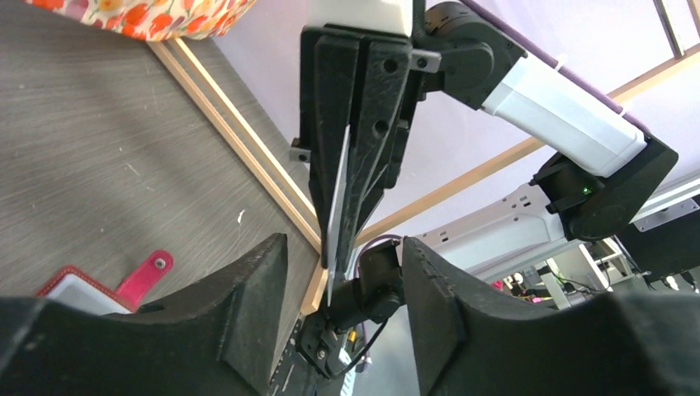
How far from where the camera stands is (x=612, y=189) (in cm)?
36.2

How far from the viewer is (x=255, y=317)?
0.101 meters

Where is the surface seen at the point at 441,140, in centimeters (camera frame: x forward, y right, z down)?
(72.3, 18.5, -12.1)

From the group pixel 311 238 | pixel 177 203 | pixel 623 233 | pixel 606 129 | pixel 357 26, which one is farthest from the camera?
pixel 623 233

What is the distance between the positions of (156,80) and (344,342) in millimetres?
452

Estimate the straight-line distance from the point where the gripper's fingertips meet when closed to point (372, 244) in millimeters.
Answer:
478

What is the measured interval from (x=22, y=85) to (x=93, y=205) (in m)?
0.126

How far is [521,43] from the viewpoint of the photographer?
0.293 meters

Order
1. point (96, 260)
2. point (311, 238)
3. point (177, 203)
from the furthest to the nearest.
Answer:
point (311, 238)
point (177, 203)
point (96, 260)

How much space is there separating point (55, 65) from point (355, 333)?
1.670 feet

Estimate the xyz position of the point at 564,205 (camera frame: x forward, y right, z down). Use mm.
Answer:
(402, 244, 6)

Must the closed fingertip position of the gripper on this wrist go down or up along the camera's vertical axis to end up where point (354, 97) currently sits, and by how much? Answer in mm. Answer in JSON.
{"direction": "up", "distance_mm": 74}

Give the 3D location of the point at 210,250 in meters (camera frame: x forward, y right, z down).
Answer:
(0.409, -0.160, 0.058)

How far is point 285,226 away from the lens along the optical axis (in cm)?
56.5

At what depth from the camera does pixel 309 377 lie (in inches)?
17.11

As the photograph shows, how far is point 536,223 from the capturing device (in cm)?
42.1

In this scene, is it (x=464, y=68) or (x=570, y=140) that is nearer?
(x=464, y=68)

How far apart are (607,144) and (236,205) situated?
437mm

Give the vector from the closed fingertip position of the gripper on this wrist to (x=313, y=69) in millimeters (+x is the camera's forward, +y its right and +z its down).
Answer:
(48, -18, -90)

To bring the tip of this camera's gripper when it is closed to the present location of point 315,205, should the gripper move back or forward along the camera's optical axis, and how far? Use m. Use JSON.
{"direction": "forward", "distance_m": 0.085}

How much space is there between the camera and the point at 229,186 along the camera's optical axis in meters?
0.498

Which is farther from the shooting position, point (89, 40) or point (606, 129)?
point (89, 40)

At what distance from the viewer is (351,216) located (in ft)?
0.635

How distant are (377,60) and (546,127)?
0.724ft

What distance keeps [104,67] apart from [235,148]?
19.1 cm

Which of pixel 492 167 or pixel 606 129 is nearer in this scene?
pixel 606 129

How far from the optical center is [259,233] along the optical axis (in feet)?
1.645
